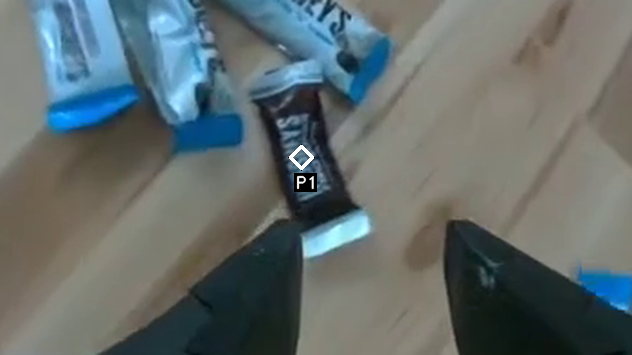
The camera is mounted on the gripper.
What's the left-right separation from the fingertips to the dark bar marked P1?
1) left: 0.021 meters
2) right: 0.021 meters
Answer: 1) left: 0.021 meters
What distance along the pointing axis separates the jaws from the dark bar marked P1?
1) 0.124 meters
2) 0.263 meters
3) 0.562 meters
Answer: 1) 0.124 meters
